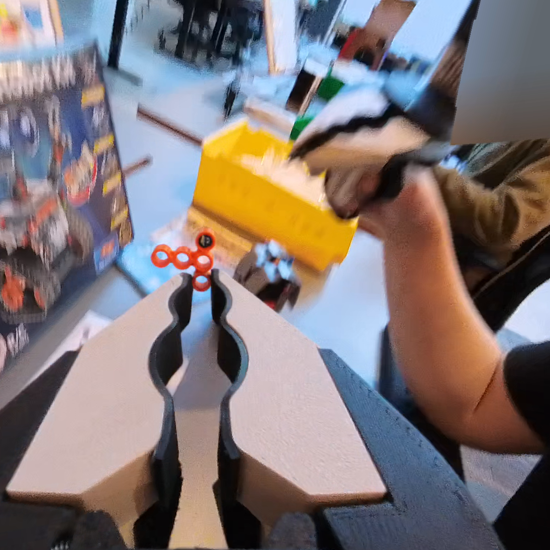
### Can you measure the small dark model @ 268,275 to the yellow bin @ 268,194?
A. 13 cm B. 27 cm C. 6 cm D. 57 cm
B.

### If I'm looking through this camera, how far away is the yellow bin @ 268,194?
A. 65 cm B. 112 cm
A.

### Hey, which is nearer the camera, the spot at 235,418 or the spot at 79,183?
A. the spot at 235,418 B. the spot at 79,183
A.

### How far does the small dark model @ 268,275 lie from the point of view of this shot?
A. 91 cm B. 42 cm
B.

